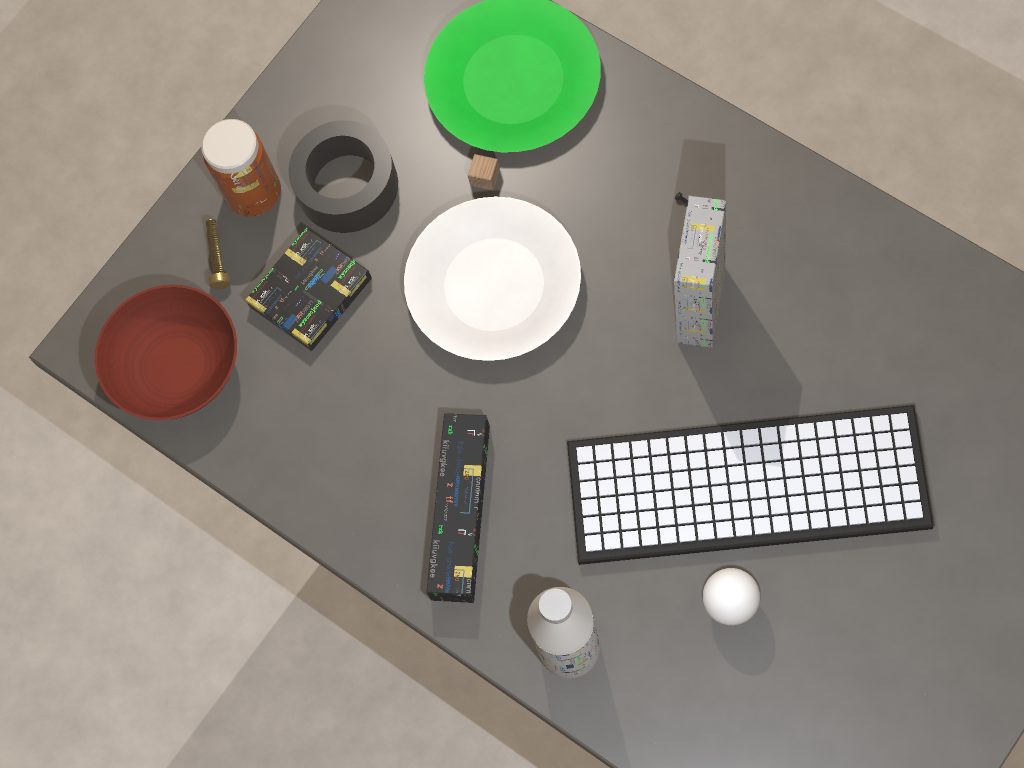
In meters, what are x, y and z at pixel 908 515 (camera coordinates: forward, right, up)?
(1.945, 0.397, -0.132)

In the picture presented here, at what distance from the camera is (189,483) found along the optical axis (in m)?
2.954

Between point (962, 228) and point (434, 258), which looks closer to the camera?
point (434, 258)

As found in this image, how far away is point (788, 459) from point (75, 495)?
1.371 m

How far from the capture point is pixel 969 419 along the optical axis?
1.991 meters

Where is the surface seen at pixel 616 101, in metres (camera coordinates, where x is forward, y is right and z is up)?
(2.156, 0.116, 0.314)

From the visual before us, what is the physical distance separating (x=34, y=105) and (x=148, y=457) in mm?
661

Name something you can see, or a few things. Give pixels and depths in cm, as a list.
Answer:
- plate [492, 278]: 209.2 cm
- bottle [564, 632]: 180.1 cm

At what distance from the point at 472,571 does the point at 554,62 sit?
599 millimetres

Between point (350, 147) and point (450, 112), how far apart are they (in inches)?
4.63

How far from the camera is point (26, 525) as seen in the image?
2.956 metres

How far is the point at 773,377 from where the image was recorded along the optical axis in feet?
6.650

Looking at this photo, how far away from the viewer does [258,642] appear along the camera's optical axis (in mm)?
2858

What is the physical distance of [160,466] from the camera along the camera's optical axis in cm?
296.8

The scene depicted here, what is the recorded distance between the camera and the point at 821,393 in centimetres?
201.6

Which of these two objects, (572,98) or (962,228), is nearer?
(572,98)

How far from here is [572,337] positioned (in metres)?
2.064

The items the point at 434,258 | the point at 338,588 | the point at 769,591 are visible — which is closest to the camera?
the point at 769,591
